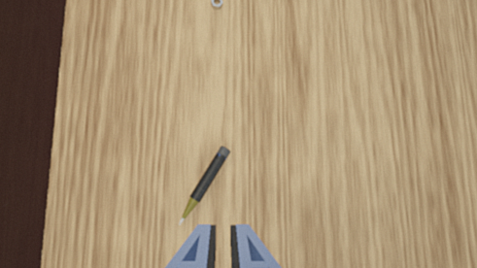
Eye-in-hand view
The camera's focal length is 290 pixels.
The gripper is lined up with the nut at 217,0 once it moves ten millimetres left and one hundred eighty-nine millimetres up.
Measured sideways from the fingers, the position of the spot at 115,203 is one hundred forty-four millimetres left.
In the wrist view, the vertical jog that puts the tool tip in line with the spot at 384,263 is one hundred eighty-six millimetres down.
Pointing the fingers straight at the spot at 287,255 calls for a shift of eighty-seven millimetres right and one hundred sixty-nine millimetres down.
